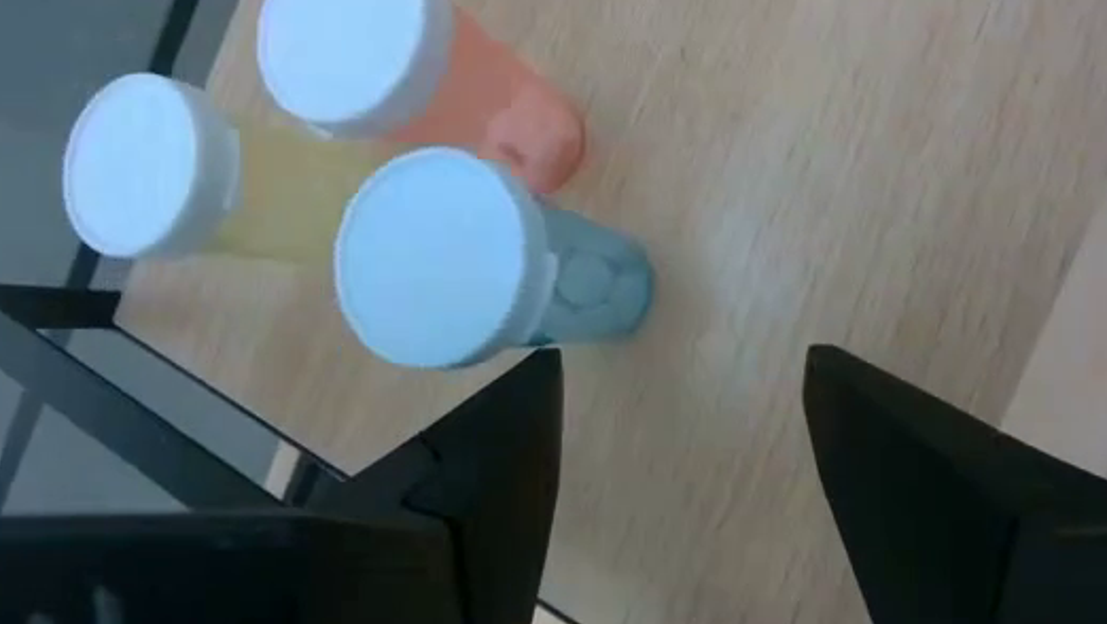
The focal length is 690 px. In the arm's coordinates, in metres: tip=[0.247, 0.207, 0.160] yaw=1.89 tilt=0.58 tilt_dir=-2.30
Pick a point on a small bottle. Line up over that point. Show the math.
Small bottle: at (478, 272)
Spot straight below the gripper: (708, 378)
Error right in the image: about -0.013 m
Error up in the image: about 0.012 m
Image right, in the arm's axes = (cos(yaw), sin(yaw)) = (cos(1.89), sin(1.89)) = (-0.314, 0.949)
Image up, in the arm's axes = (-sin(yaw), cos(yaw)) = (-0.949, -0.314)
Move = error right * image right + error up * image up = -0.013 * (-0.314, 0.949) + 0.012 * (-0.949, -0.314) = (-0.007, -0.016) m
Target = tip + move = (0.247, 0.207) + (-0.007, -0.016) = (0.240, 0.191) m
Length of the move = sqrt((-0.007)^2 + (-0.016)^2) = 0.017 m
Lined up before moving (within 0.02 m)? 0.017 < 0.02, so yes
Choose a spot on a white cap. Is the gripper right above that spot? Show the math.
White cap: at (355, 11)
Spot straight below the gripper: (708, 378)
Error right in the image: about -0.031 m
Error up in the image: about 0.046 m
Image right, in the arm's axes = (cos(yaw), sin(yaw)) = (cos(1.89), sin(1.89)) = (-0.314, 0.949)
Image up, in the arm's axes = (-sin(yaw), cos(yaw)) = (-0.949, -0.314)
Move = error right * image right + error up * image up = -0.031 * (-0.314, 0.949) + 0.046 * (-0.949, -0.314) = (-0.034, -0.044) m
Target = tip + move = (0.247, 0.207) + (-0.034, -0.044) = (0.213, 0.163) m
Length of the move = sqrt((-0.034)^2 + (-0.044)^2) = 0.056 m
Lined up (within 0.02 m)? 0.056 >= 0.02, so no
